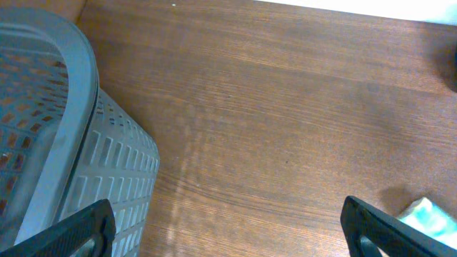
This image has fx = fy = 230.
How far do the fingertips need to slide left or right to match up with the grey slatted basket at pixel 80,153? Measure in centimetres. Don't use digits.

Ten centimetres left.

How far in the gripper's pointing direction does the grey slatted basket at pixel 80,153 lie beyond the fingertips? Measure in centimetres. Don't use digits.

Six centimetres.

